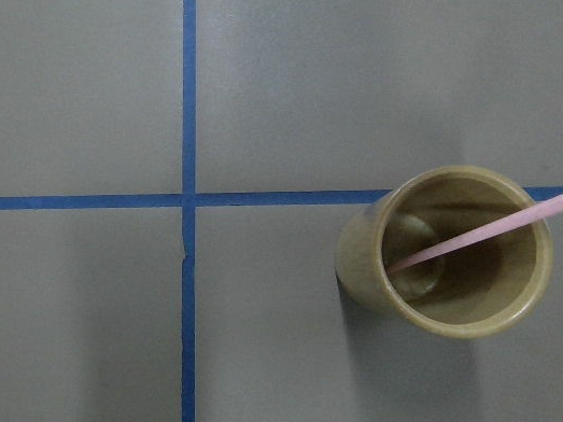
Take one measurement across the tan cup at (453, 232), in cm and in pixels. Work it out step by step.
Real size ~ 8.1 cm
Edge pixels: (417, 325), (480, 168)
Size in pixels = sqrt((480 - 417)**2 + (325 - 168)**2) = 169 px
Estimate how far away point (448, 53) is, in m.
0.375
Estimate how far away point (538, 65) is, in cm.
36.9
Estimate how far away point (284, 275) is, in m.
0.370
